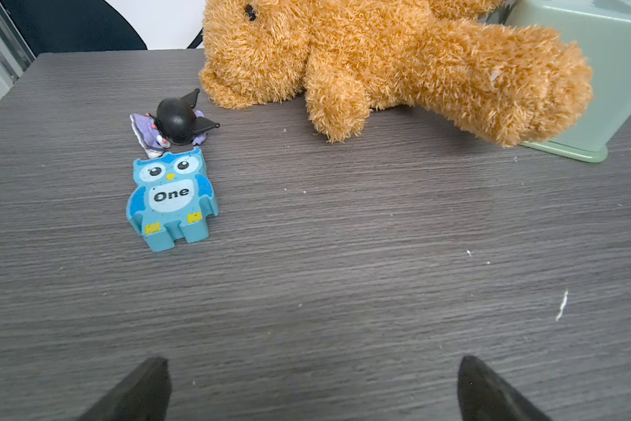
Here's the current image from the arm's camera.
Camera view: the blue owl toy @ column 171, row 199 left or right of the gripper? Answer in a sentence.
To bring the tool in line with the blue owl toy @ column 171, row 199, nudge it left.

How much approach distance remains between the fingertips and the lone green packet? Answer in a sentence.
I can't see the lone green packet here.

